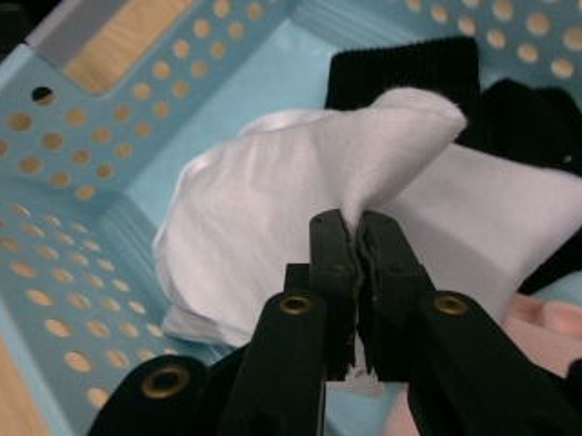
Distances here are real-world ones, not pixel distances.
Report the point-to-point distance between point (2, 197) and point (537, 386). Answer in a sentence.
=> The distance is about 204 mm.
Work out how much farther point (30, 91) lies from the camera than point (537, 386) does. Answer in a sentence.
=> Point (30, 91) is 122 mm farther back.
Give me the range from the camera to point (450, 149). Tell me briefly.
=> About 136 mm.
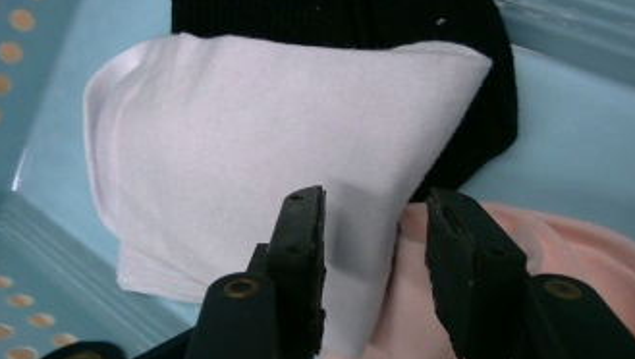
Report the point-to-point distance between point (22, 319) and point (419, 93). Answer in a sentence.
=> The distance is about 173 mm.
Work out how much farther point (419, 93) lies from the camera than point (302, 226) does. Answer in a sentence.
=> Point (419, 93) is 23 mm farther back.
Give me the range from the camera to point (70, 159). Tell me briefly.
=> About 201 mm.
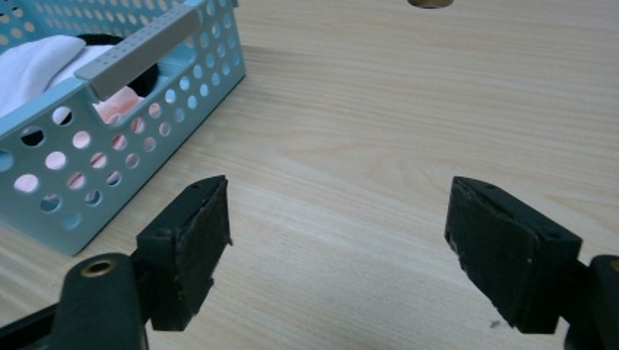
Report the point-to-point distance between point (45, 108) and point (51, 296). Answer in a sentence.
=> The distance is about 99 mm.
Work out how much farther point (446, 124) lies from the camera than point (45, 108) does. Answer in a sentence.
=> Point (446, 124) is 92 mm farther back.
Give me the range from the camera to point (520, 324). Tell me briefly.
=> About 69 mm.
